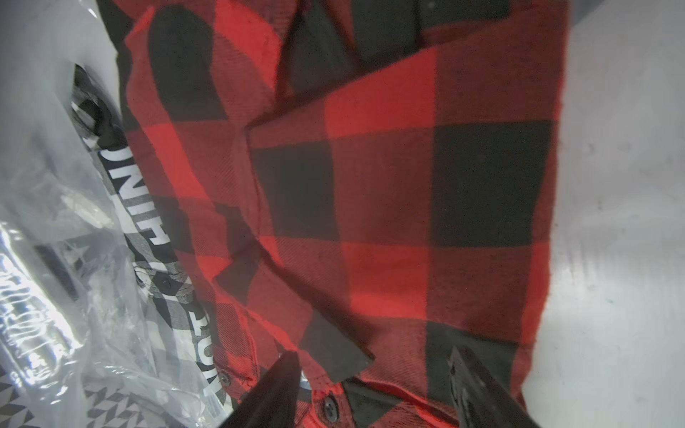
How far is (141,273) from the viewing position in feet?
0.82

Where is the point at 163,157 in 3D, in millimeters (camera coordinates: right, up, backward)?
(-119, 37, -156)

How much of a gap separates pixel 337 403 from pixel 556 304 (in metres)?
0.13

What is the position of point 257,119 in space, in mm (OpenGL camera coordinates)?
(-43, 44, -115)

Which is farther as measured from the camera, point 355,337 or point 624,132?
point 355,337

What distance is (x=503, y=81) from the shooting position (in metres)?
0.08

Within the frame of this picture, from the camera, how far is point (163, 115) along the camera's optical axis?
13.8 centimetres

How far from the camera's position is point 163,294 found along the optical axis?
241 millimetres

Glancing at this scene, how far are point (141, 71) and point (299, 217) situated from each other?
0.12 meters

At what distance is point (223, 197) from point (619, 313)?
0.660 feet

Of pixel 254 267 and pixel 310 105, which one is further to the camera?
pixel 254 267

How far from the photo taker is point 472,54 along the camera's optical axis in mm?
80

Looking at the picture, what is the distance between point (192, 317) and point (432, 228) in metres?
0.24

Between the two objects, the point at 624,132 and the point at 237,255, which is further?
the point at 237,255

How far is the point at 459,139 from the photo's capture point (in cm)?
8.9

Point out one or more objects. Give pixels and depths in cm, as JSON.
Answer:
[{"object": "red check shirt", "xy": [389, 184], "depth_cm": 10.1}]

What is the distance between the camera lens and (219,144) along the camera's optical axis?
131mm

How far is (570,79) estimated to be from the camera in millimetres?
87
